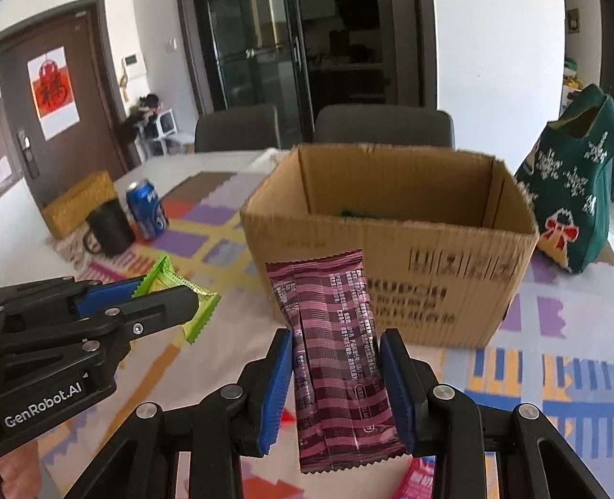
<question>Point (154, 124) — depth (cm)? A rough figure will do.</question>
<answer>182 cm.</answer>
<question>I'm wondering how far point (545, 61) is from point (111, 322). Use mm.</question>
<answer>1496 mm.</answer>
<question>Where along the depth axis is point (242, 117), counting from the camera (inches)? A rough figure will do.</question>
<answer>37 in.</answer>
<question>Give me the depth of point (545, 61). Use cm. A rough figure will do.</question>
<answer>74 cm.</answer>
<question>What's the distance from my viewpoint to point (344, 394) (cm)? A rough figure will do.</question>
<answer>10 cm.</answer>
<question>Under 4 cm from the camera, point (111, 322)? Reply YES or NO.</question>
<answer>NO.</answer>
